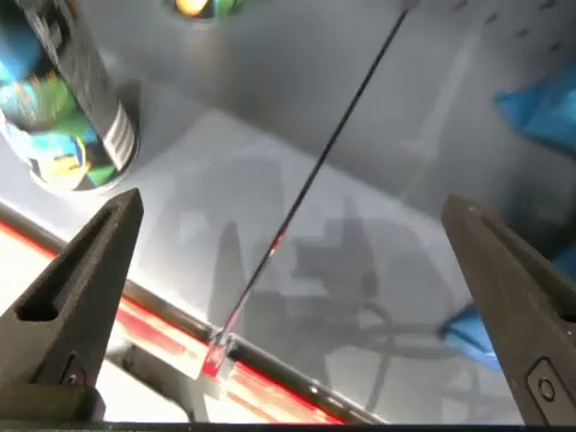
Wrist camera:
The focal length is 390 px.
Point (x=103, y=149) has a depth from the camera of 20.0 cm.
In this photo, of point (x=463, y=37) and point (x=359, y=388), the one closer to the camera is point (x=359, y=388).
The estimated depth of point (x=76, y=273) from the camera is 8.8 cm.
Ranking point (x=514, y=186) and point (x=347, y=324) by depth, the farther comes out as point (x=514, y=186).
